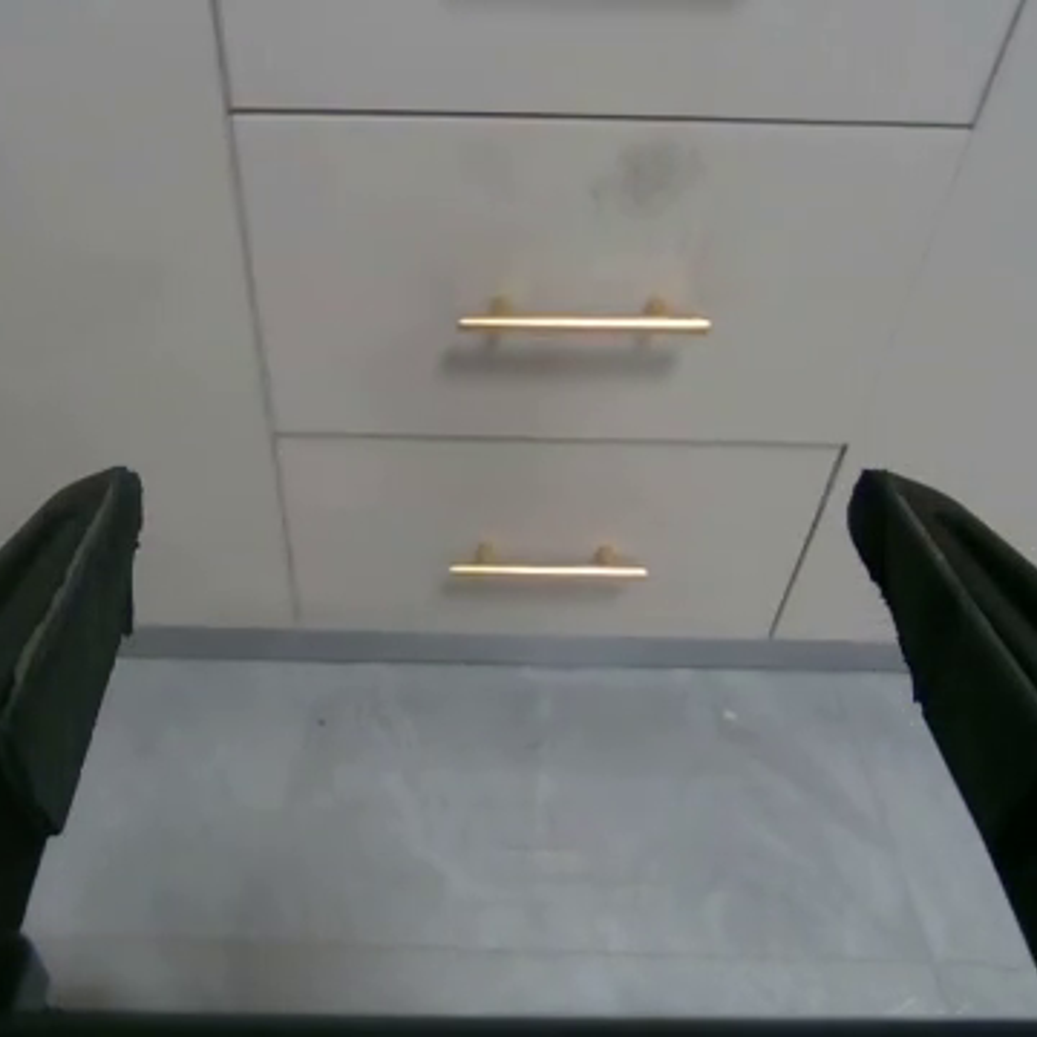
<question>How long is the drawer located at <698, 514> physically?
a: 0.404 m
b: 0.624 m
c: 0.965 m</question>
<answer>a</answer>
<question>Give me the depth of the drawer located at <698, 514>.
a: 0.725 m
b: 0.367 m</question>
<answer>a</answer>
